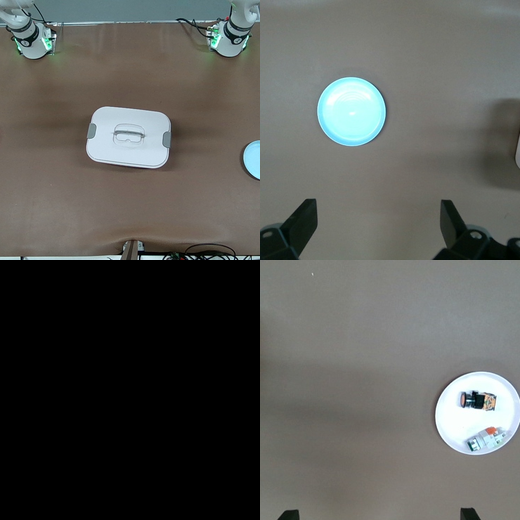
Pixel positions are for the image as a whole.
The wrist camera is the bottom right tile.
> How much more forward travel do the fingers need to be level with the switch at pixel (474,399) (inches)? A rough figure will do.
Still 16 inches.
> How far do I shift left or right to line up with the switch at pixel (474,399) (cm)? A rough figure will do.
Looks like 17 centimetres to the right.
